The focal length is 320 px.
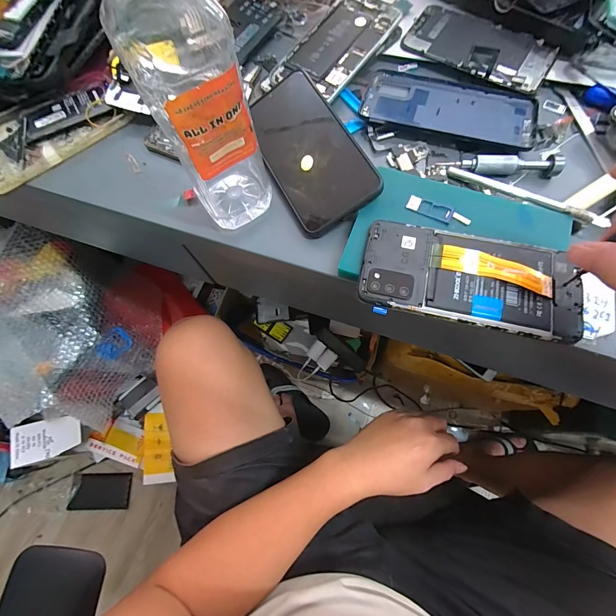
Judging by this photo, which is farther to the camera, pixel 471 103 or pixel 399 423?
pixel 399 423

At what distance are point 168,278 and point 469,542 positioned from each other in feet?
2.72

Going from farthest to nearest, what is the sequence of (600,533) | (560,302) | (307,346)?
(307,346), (600,533), (560,302)

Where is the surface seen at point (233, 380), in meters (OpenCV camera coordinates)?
(-0.099, 0.096, 0.424)

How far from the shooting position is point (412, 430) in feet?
1.20

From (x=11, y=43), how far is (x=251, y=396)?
0.45 meters

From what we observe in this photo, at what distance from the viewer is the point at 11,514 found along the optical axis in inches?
34.29

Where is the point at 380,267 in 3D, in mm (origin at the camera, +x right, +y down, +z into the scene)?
(56, -32, 246)

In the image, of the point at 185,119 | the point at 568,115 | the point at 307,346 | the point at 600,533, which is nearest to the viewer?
the point at 185,119

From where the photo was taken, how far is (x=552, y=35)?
31.9cm

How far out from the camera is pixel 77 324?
0.64m

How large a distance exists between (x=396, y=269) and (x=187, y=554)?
1.206 feet

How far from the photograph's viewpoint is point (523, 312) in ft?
0.75

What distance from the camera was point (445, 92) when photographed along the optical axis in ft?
1.06

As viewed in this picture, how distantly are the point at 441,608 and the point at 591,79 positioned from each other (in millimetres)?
599

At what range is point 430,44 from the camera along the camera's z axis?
33.3 centimetres

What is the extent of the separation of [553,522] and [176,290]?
2.889 feet

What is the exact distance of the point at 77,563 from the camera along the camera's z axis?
0.30 m

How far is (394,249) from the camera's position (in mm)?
251

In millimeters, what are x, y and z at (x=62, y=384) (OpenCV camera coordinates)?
(-486, 152, 633)

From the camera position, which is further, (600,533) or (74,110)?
(600,533)

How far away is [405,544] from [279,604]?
20.1cm

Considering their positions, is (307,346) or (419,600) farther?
(307,346)
